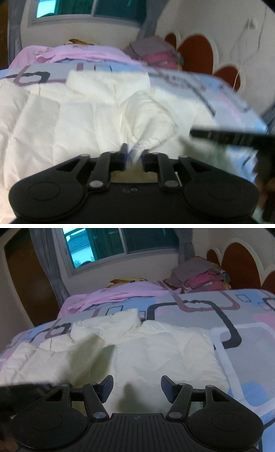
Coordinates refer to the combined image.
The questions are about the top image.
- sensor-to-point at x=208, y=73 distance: 1160 mm.
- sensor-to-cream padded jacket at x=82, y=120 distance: 194 mm.
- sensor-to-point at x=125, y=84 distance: 309 mm.
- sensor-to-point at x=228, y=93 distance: 656 mm.
